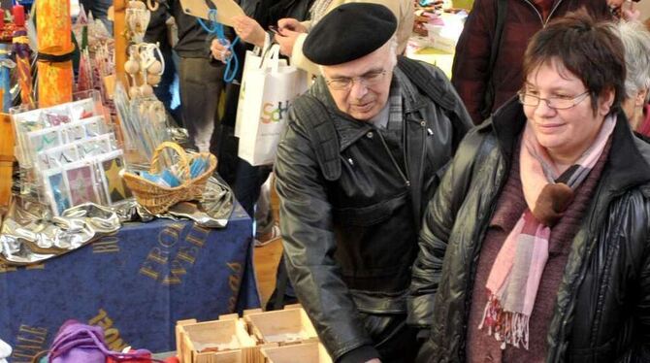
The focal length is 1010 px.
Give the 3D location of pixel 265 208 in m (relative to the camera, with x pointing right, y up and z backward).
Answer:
(-0.31, -0.14, -5.22)

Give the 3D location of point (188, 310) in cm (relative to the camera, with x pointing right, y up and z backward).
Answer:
(-47, -44, -347)

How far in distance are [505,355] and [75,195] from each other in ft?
5.62

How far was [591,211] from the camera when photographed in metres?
2.07

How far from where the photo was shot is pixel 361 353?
241 cm

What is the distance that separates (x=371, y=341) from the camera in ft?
8.10

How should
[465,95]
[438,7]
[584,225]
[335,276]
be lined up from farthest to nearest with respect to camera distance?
[438,7] > [465,95] > [335,276] > [584,225]

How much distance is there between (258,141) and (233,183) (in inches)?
39.1

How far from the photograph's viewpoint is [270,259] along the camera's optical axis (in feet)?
16.4

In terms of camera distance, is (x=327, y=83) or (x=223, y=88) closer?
(x=327, y=83)

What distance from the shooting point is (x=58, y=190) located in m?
3.32

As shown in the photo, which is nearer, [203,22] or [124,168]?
[124,168]

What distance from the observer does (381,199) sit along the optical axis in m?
2.62

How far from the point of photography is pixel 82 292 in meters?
3.32

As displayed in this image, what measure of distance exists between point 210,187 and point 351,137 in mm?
1104

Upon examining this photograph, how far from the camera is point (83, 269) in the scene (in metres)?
3.30

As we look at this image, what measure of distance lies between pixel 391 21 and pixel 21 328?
1622 millimetres

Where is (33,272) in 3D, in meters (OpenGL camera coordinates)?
(-0.94, -0.29, -3.24)

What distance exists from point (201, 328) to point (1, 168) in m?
1.16

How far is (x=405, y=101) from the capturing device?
8.83ft

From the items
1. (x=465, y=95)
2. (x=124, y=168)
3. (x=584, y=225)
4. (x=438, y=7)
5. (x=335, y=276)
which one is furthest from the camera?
(x=438, y=7)

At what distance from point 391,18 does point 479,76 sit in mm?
1583

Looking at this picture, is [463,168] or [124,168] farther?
[124,168]
